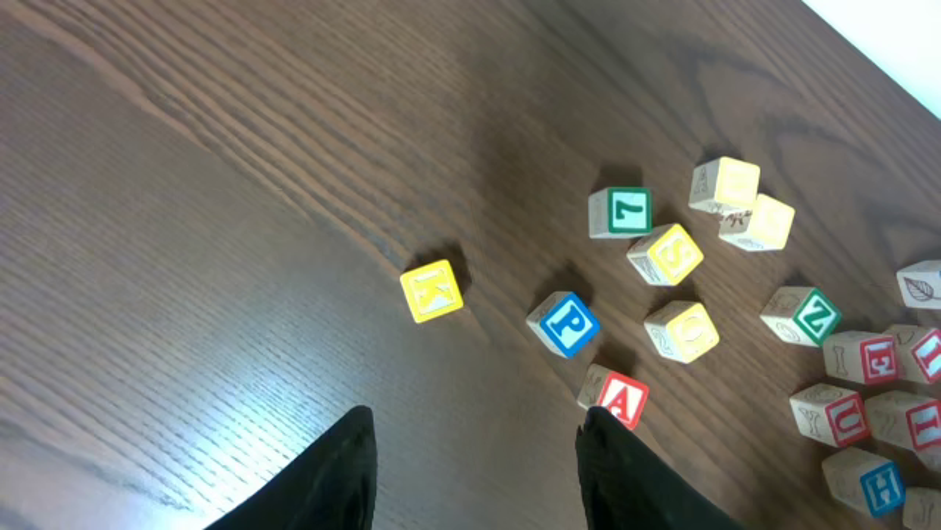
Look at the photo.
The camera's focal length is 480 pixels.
If you number the objects in this photo along a horizontal line so that the yellow block at x=430, y=284 gets a larger number than the wooden block at x=802, y=315, do you start counting from the left or right?

right

Sorting the wooden block at x=802, y=315 and the yellow block at x=430, y=284 by pixel x in descending order, which comes first, the yellow block at x=430, y=284 or the wooden block at x=802, y=315?

the wooden block

Which way in the image should the blue block at x=884, y=488 be dragged so it ends up nearer the cube at x=563, y=324, left or right?

left

In a pixel editor, which arrow, right or left, would you hold to drag a marker placed on the cube at x=563, y=324 over to the blue block at x=884, y=488?

right

If the image is read out row by row starting from the top, is the yellow block at x=430, y=284 reached before the blue block at x=884, y=488?

yes

